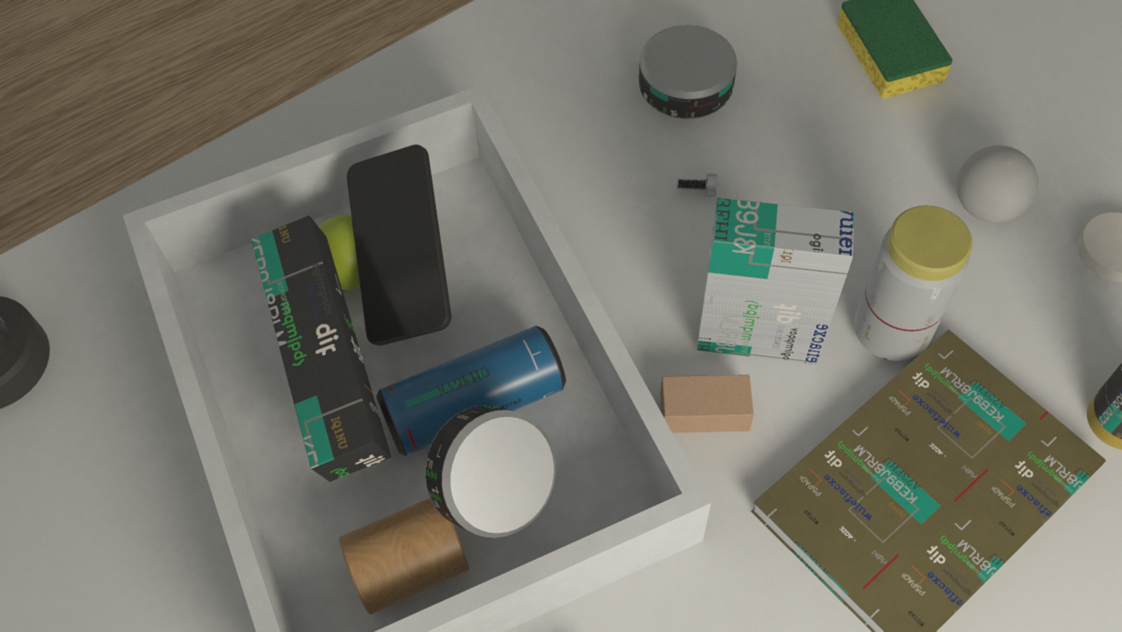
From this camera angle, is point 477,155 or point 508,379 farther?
point 477,155

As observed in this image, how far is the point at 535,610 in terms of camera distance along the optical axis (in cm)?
80.1

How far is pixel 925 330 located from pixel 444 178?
1.360 feet

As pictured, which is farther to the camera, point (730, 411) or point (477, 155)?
point (477, 155)

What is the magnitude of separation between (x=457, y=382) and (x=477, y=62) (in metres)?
0.360

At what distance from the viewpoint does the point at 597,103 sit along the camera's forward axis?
1043 millimetres

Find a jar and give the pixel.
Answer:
[912, 282]

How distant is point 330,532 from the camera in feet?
2.780

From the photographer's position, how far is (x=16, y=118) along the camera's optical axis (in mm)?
1922

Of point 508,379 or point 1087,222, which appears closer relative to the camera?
point 508,379

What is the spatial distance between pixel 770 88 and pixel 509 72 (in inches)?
9.27

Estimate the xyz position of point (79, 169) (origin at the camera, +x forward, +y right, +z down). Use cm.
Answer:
(186.5, -76.7, -23.3)

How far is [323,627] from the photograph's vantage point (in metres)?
0.813

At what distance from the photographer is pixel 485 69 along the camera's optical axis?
1067 millimetres

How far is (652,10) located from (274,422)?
0.519 meters

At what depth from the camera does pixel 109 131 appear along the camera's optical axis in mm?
1902

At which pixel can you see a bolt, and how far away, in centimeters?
(700, 184), 97.9 centimeters

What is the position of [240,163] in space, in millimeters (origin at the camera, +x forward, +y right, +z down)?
(1022, -280, -133)

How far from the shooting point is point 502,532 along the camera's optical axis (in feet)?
2.542
